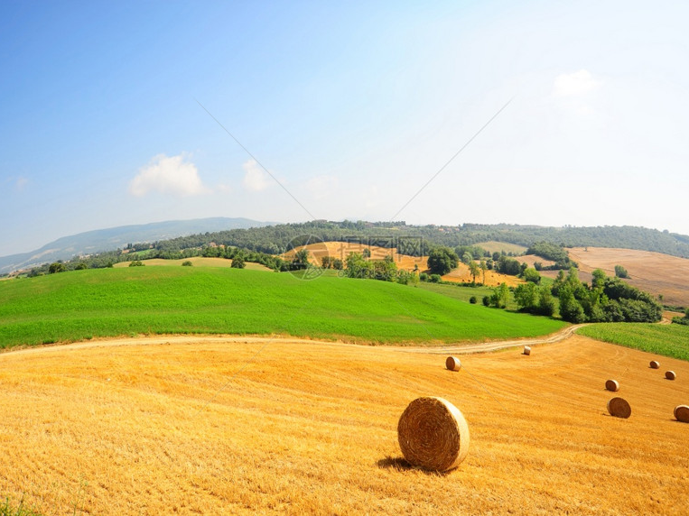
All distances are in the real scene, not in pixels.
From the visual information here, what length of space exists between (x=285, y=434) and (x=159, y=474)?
13.1ft

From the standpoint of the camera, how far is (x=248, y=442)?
1039cm

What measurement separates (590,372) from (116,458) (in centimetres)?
3479

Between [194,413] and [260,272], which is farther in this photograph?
[260,272]

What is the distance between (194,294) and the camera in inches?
1739

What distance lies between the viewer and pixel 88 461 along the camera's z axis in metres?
8.85

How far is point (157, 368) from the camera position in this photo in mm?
19446

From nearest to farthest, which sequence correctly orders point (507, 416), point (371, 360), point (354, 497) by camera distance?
point (354, 497) < point (507, 416) < point (371, 360)

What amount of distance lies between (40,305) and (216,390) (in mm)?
33325

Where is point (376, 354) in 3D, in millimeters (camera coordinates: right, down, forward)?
(2673, 8123, 28794)

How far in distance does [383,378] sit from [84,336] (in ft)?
84.1

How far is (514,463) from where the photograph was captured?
9.71 m

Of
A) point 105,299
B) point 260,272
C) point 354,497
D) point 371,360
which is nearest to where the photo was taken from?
point 354,497

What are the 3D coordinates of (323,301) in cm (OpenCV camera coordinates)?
(-276, 601, 4659)

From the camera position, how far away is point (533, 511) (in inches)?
286

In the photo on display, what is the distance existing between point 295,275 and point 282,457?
5419 cm

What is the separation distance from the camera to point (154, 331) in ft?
104

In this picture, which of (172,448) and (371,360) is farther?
(371,360)

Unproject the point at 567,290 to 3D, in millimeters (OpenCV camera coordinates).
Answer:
(46595, 6836, 70568)

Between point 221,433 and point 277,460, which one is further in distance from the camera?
point 221,433

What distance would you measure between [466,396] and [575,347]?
31.9 meters

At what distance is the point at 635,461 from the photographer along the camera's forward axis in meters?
10.2

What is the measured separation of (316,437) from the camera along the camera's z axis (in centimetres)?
1136
